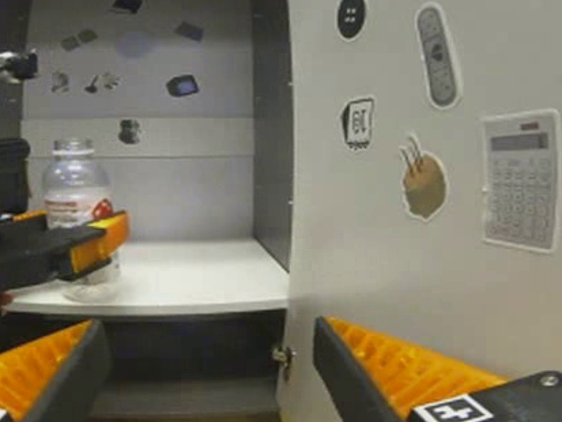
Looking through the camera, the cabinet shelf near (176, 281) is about 40.2 centimeters away.
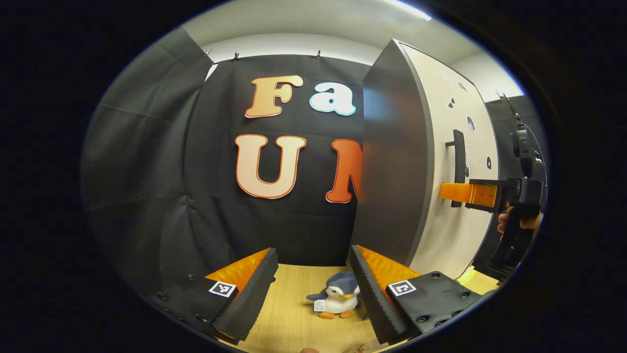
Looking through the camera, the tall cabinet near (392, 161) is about 33.0 centimeters away.
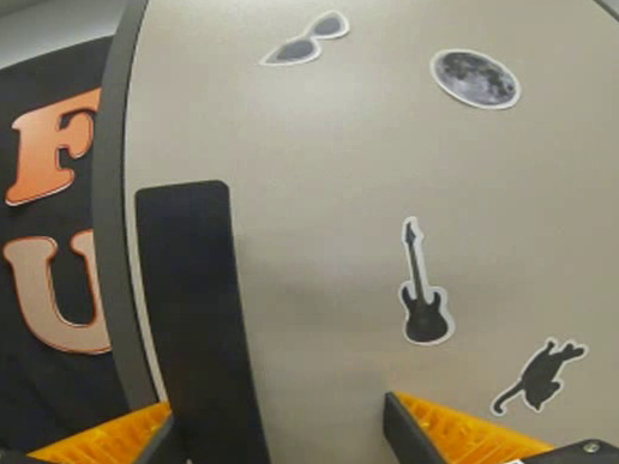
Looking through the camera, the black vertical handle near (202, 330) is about 11.0 centimeters away.
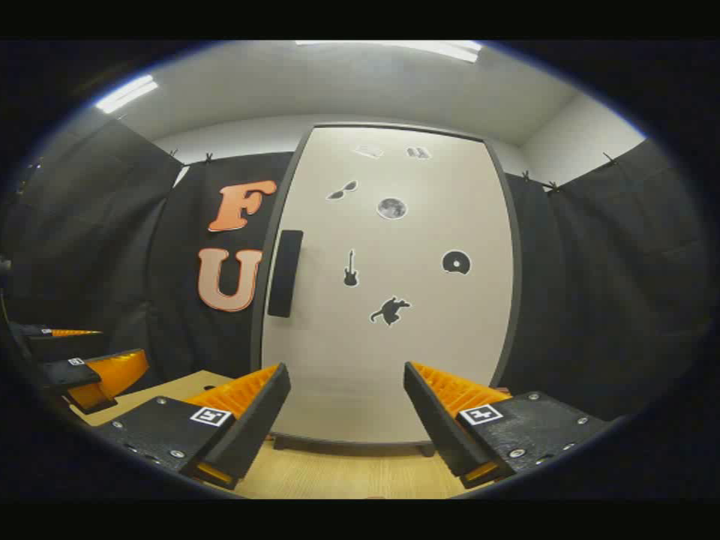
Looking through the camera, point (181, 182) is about 94.8 centimeters away.
